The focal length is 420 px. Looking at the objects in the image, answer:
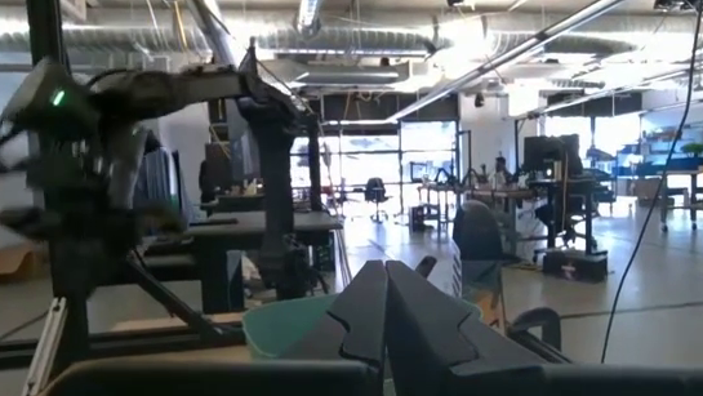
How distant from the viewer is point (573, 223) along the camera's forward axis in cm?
398.3

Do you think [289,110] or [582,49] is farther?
[582,49]

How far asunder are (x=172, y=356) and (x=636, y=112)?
20.035 feet

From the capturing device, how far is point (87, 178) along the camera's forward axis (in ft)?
1.385

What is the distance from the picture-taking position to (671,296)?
3.188 m

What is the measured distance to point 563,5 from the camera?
13.736 ft

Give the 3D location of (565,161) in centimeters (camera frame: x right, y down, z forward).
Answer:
(194.1, -32.6, 377.9)

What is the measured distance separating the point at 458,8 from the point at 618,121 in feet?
8.749

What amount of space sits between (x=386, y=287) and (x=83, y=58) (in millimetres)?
5169

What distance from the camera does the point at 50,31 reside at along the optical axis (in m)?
0.631

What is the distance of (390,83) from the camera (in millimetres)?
5301

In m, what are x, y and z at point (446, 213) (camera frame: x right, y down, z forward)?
(1.196, 0.198, 5.245)

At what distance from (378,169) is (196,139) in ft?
7.468

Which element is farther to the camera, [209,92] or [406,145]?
[406,145]

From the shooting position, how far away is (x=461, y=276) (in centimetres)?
56.9

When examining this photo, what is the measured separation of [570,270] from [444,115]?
2542 mm

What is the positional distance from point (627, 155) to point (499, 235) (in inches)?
222.13

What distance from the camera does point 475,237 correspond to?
0.563 metres

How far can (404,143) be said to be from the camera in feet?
17.699

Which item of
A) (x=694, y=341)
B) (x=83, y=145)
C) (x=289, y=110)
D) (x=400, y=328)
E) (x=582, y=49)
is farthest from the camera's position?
(x=582, y=49)

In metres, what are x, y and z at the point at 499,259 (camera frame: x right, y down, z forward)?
(0.199, 0.083, 0.558)

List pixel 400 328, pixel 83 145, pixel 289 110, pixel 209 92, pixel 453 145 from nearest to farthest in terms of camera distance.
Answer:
pixel 400 328 → pixel 83 145 → pixel 209 92 → pixel 289 110 → pixel 453 145

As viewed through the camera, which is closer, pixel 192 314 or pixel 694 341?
pixel 192 314
